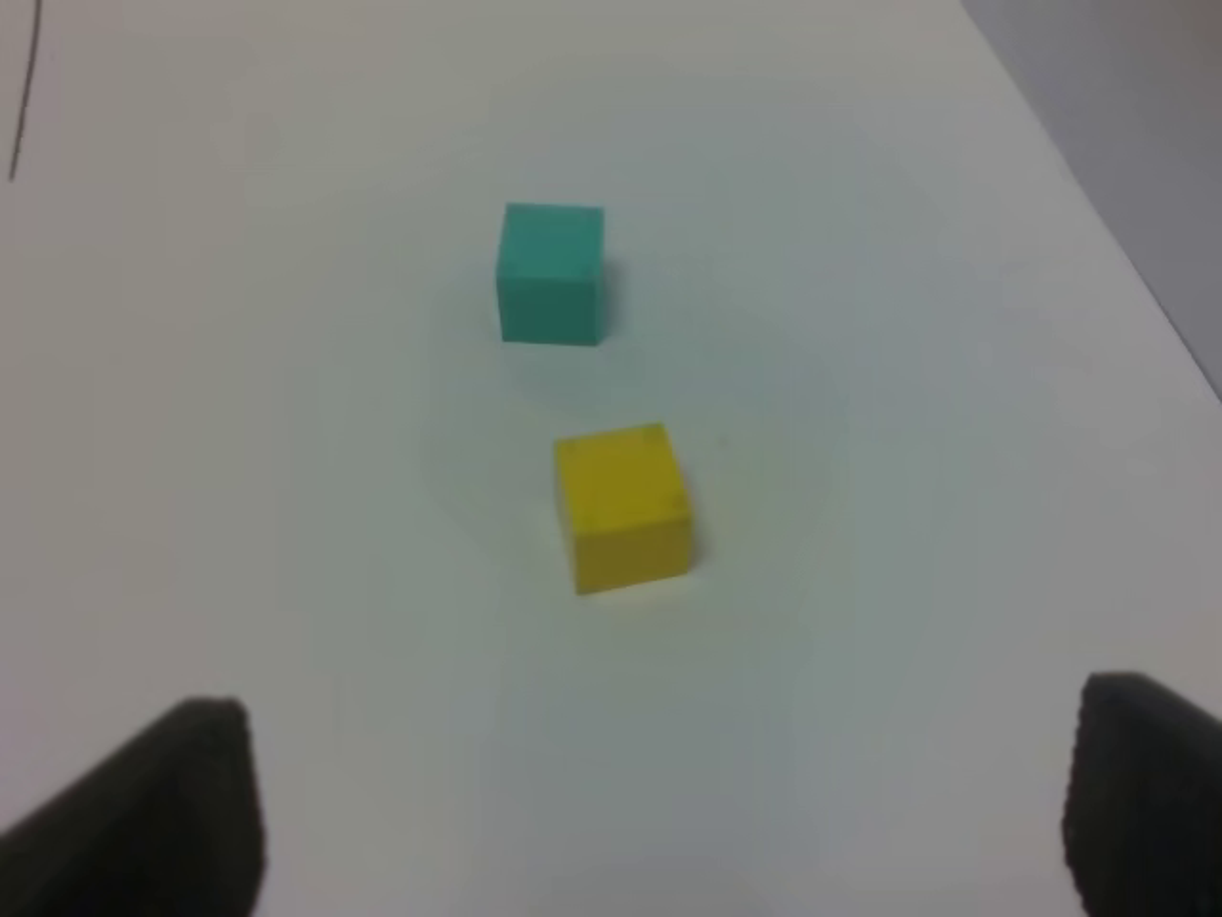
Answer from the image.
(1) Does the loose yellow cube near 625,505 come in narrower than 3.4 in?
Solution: Yes
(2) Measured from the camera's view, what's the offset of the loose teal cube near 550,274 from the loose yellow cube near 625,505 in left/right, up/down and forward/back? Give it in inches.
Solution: Left by 1.2 in / up by 3.6 in / forward by 2.9 in
